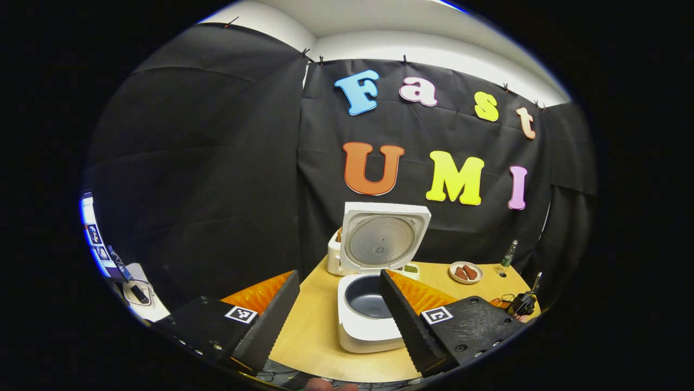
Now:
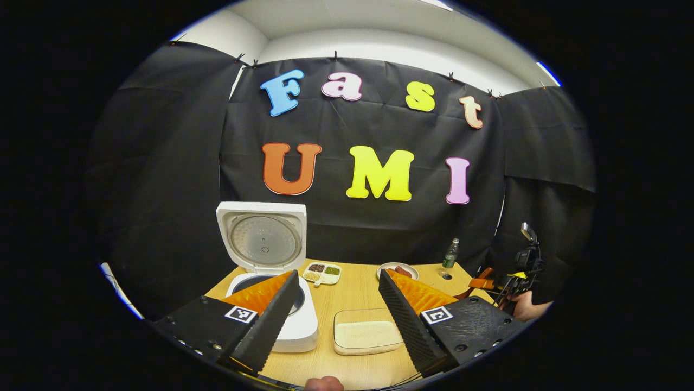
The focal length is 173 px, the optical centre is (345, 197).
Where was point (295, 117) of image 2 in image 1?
[375, 118]
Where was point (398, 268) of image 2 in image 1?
[465, 267]
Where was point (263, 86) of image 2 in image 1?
[337, 83]
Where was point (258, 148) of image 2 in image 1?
[339, 146]
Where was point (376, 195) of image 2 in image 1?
[452, 199]
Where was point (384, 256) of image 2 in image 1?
[451, 255]
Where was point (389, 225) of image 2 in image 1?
[460, 227]
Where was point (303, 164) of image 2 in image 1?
[387, 165]
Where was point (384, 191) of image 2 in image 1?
[459, 195]
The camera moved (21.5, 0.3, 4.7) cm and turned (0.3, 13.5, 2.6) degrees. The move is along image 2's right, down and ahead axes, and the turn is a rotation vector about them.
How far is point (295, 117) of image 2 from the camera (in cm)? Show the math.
Match in image 1: (375, 118)
Lens distortion: too large to triangulate
Depth ≈ 80.6 cm
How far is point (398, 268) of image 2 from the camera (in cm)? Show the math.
Match in image 1: (465, 267)
Lens distortion: too large to triangulate
Depth ≈ 70.6 cm
